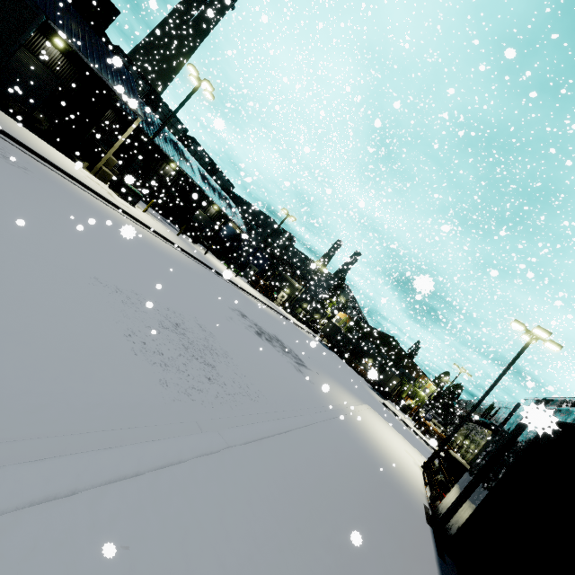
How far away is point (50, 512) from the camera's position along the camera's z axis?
2166 mm

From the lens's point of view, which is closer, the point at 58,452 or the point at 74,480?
the point at 74,480

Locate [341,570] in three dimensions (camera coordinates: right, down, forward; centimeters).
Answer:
(75, 391, 396)

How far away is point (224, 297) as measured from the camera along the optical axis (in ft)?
58.2

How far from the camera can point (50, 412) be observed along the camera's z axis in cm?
314

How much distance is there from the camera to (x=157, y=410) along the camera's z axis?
447 cm

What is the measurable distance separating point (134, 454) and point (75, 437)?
2.05ft

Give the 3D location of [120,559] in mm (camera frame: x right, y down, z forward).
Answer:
(-1294, 2110, 2232)

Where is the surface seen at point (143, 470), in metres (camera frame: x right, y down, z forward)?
(-1.51, 1.91, 3.00)

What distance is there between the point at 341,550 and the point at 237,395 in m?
3.63

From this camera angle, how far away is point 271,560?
3.27 m

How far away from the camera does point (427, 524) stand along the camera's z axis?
27.3 ft

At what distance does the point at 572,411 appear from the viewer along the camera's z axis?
6918 mm

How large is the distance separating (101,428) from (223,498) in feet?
5.56

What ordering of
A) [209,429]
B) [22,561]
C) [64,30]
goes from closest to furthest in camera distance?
[22,561]
[209,429]
[64,30]

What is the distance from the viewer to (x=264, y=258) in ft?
162

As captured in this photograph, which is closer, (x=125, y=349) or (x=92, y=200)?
(x=125, y=349)

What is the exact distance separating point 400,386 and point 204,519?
58.9m

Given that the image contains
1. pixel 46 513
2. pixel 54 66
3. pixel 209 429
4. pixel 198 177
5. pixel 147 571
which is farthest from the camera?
pixel 198 177

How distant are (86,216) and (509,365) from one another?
21930 millimetres

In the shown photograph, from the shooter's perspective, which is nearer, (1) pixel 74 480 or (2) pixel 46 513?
(2) pixel 46 513

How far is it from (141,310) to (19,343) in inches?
142

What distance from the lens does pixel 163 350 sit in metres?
6.23
